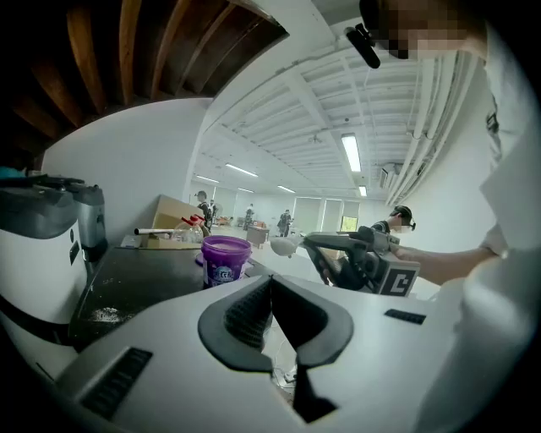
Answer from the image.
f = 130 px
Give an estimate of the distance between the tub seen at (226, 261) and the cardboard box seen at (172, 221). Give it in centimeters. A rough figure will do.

around 120 cm

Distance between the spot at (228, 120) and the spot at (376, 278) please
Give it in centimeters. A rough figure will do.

around 264 cm

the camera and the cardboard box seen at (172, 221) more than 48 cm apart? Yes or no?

yes

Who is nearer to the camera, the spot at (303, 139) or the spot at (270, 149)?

the spot at (303, 139)

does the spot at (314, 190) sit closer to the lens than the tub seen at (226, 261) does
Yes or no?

no

